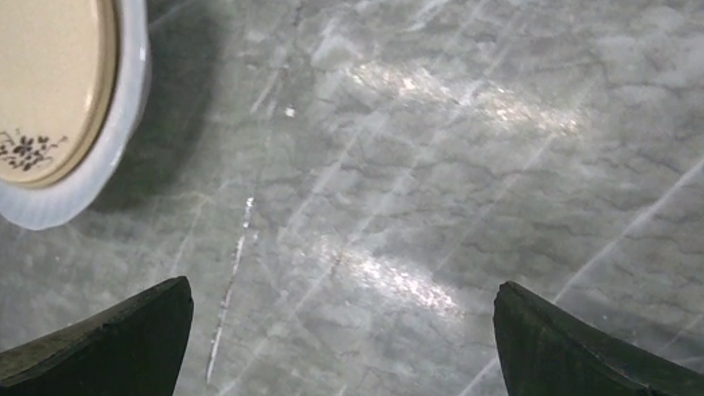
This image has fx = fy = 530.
**If the left half of the photo were blacked out, could you still see the part of the white fluted round plate @ column 49, row 206?**
no

**On a centred gripper, which side is a bumper pad against the cream plate @ column 22, row 47 least needed, left or right?**
right

